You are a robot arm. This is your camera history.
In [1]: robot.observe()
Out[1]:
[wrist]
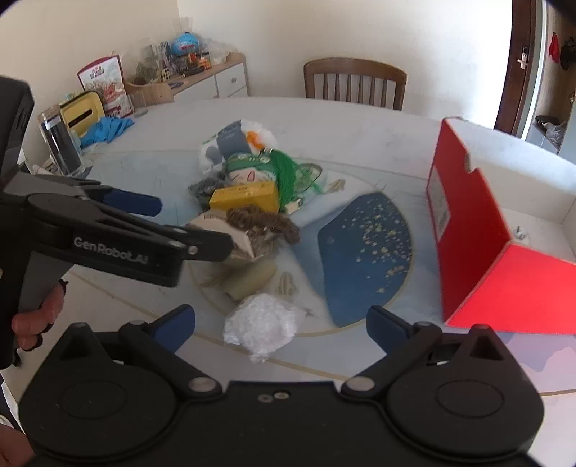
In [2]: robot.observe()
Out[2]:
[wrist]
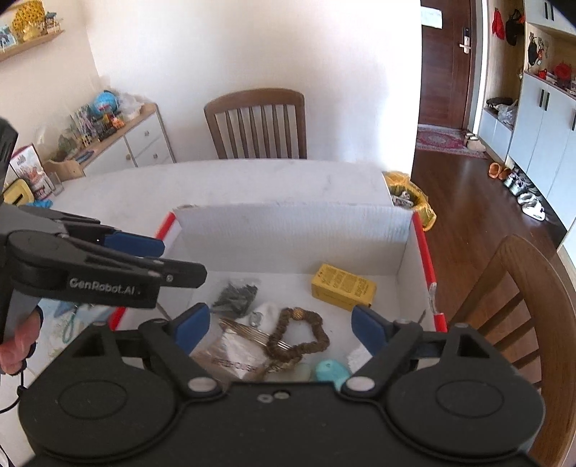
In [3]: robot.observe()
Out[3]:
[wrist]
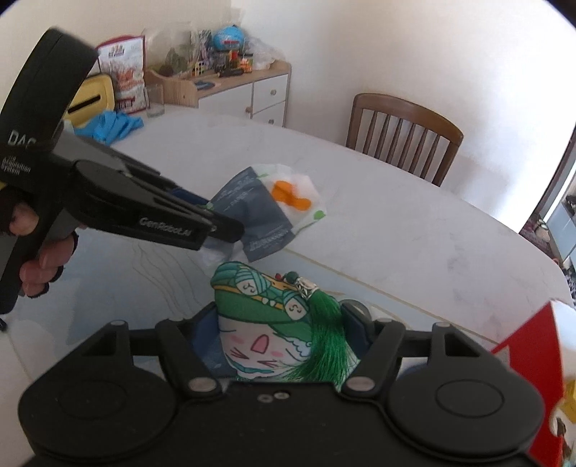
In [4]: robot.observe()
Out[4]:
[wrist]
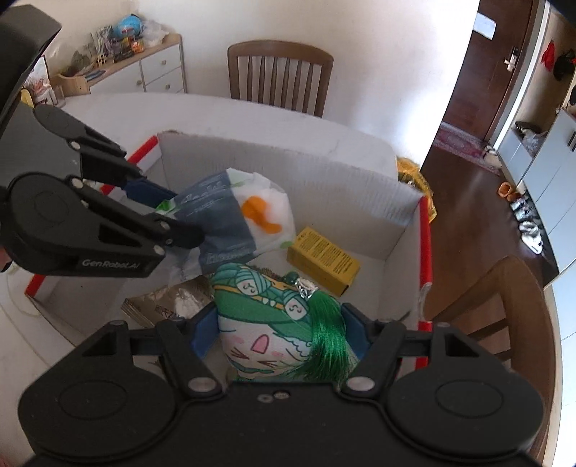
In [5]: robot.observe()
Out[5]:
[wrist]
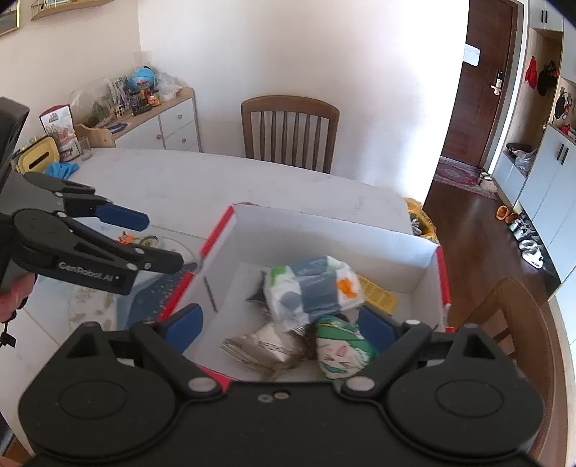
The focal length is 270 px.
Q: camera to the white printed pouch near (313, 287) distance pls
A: ~0.296 meters
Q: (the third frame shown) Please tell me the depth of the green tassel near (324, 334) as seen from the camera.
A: ~0.124 meters
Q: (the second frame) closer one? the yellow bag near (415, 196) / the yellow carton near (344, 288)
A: the yellow carton
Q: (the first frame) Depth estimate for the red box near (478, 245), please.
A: ~0.159 meters
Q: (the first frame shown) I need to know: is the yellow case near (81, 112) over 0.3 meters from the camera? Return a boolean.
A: true
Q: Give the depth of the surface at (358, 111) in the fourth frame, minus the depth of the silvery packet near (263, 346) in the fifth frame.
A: 0.820 meters
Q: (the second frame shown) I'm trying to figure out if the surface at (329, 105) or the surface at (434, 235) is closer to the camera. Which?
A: the surface at (329, 105)
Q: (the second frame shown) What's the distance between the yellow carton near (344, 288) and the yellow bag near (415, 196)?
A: ~1.100 meters
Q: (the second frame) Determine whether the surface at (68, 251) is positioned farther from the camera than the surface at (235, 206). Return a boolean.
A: false
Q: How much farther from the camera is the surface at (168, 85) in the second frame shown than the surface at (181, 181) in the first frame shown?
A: 0.713 meters
